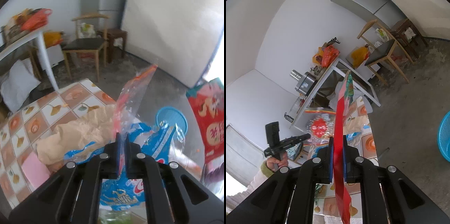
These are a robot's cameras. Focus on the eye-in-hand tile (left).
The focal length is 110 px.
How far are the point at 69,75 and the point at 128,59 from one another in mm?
906

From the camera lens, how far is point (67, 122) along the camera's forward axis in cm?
31.2

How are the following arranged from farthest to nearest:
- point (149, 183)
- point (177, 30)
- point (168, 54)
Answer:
1. point (168, 54)
2. point (177, 30)
3. point (149, 183)

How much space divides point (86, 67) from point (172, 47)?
118.4 cm

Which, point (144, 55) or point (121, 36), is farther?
point (144, 55)

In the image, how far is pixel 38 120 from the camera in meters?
0.311

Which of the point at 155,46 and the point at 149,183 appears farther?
the point at 155,46

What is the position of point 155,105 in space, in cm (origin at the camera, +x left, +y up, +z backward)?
(-42.3, 6.4, -96.8)

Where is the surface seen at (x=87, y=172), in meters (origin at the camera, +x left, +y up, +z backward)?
(0.017, -0.040, -0.060)

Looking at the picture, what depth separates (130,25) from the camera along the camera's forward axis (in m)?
1.225

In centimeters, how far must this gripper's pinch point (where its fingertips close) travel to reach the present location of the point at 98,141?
16.3

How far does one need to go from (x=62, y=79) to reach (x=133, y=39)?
121.0 centimetres

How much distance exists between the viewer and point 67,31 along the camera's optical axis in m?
1.443

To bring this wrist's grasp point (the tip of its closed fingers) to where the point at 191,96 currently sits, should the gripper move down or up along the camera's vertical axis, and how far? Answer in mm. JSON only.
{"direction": "up", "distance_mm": 67}

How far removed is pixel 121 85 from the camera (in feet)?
3.661

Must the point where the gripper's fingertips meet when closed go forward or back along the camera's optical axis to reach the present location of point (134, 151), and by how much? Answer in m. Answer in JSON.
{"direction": "back", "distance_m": 0.046}

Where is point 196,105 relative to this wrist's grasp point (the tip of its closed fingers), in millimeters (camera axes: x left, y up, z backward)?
(-176, 45, -48)

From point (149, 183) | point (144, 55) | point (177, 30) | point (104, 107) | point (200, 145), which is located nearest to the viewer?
point (149, 183)

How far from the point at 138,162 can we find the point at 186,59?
1.452 metres

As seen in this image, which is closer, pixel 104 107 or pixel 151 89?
pixel 104 107

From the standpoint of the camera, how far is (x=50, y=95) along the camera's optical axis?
0.376m

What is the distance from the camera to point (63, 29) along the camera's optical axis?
1.364m

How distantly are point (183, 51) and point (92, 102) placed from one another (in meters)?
1.319

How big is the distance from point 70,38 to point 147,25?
1.153 m

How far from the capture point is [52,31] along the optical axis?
1.254 metres

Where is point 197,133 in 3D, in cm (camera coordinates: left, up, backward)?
(-82.9, -21.9, -77.4)

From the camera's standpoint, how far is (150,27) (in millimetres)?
1038
